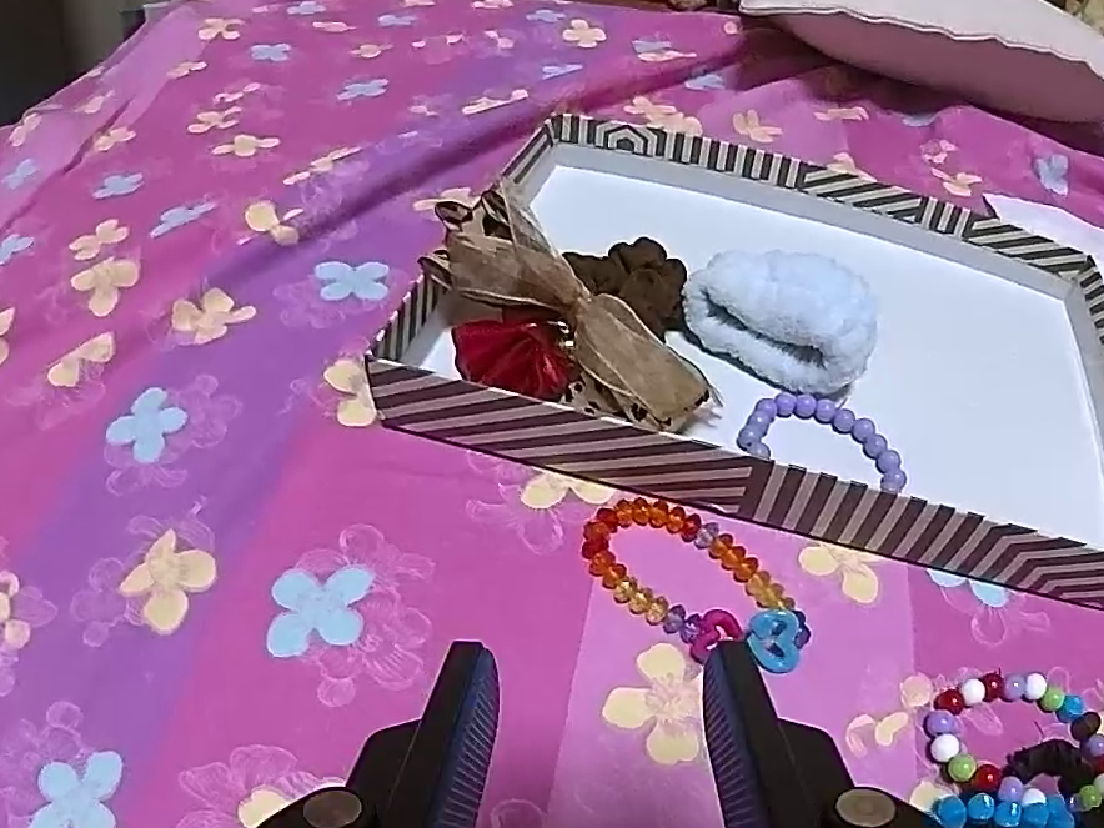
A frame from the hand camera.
- Which way, left or right in the camera's view, would the pale fluffy scrunchie at column 793, row 317 move if kicked on the side turned toward the burlap bow?
- right
- To keep a napkin apart from the pale fluffy scrunchie at column 793, row 317, which side of the photo, right or left, should it be placed on?
- left
